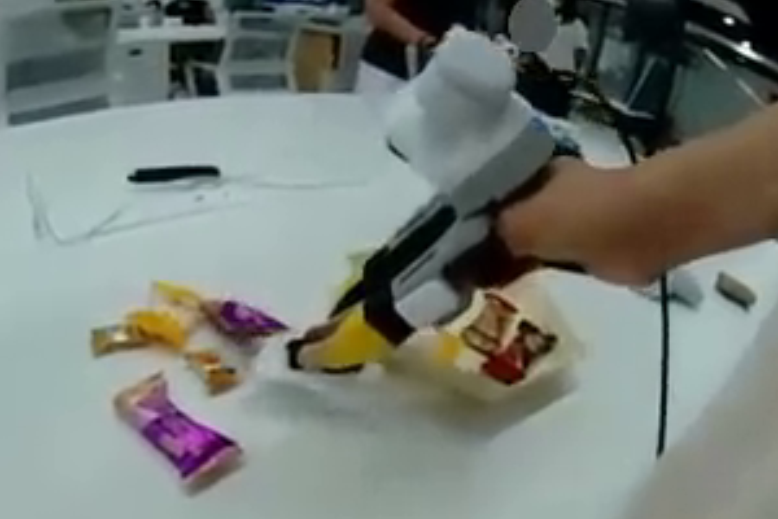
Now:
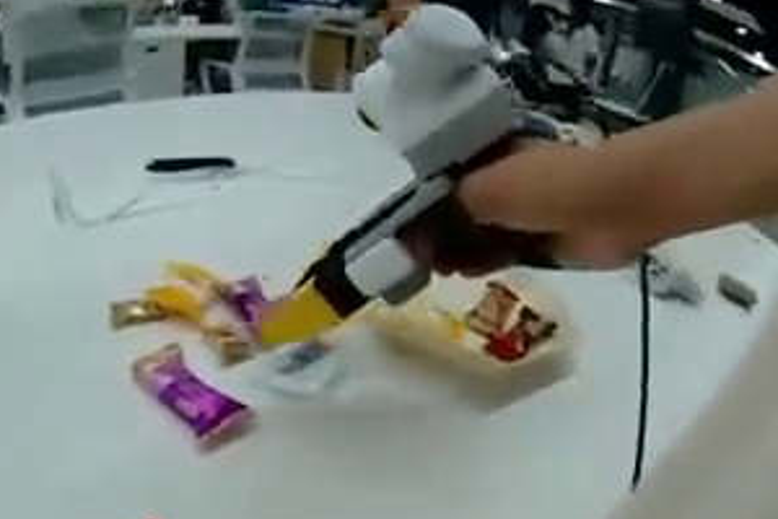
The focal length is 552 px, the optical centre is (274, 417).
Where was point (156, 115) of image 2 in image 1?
[141, 121]
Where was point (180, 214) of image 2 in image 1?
[162, 228]
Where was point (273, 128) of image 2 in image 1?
[261, 133]
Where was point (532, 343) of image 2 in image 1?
[532, 360]
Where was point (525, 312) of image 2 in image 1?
[523, 325]
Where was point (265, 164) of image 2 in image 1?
[252, 172]
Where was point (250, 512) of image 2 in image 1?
out of view
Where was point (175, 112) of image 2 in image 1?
[159, 118]
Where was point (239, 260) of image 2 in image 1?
[227, 280]
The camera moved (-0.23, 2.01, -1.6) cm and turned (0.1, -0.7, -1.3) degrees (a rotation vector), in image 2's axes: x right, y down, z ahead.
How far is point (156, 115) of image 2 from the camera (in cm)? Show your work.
Match in image 1: (141, 121)
Lens distortion: too large to triangulate
Depth by eye ≈ 91.5 cm
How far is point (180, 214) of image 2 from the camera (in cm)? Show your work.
Match in image 1: (162, 228)
Lens distortion: too large to triangulate
Depth by eye ≈ 57.5 cm
